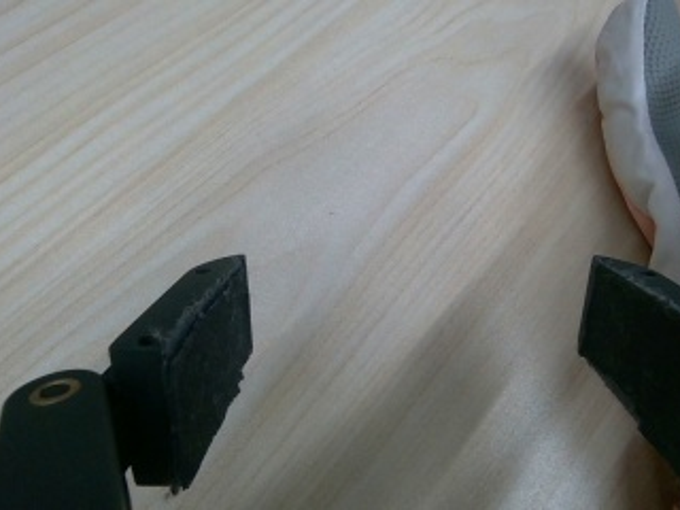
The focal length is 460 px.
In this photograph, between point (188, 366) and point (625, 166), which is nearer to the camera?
point (188, 366)

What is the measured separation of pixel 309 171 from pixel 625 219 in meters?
0.099

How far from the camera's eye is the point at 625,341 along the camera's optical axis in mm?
78

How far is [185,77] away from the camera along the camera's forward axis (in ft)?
0.503

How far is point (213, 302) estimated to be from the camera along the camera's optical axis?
0.081 m

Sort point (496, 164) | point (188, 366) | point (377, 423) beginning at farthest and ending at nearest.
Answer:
point (496, 164) > point (377, 423) > point (188, 366)

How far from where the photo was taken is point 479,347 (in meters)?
0.124

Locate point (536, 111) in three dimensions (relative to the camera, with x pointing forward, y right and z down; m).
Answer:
(0.150, 0.066, -0.048)

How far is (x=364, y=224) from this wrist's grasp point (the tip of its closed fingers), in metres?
0.031

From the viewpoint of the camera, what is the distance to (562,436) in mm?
116

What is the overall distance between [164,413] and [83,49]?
13.9cm

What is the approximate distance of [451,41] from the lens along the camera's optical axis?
16.0cm

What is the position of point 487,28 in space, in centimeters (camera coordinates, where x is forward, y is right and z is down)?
(16.3, 5.4, -8.2)

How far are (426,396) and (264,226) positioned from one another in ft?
0.214

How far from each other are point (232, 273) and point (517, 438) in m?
0.084

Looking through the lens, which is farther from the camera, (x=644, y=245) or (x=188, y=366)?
(x=644, y=245)

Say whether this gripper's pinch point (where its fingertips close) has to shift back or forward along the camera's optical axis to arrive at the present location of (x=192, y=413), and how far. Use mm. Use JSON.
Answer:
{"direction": "back", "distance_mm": 39}

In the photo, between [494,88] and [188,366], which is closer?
[188,366]

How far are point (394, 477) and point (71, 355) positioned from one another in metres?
0.088

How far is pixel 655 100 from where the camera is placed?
121 mm

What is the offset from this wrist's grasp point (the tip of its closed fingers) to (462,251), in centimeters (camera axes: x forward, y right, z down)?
(2.1, 1.7, -0.8)

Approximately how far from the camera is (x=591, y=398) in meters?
0.119

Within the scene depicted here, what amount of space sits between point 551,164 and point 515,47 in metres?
0.048

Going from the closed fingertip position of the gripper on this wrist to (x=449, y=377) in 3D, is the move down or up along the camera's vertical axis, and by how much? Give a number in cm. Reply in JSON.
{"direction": "down", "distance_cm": 2.5}

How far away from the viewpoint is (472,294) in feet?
0.422

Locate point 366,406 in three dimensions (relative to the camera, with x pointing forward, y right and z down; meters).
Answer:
(0.119, 0.007, 0.039)

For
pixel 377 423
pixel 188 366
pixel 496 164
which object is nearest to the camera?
pixel 188 366
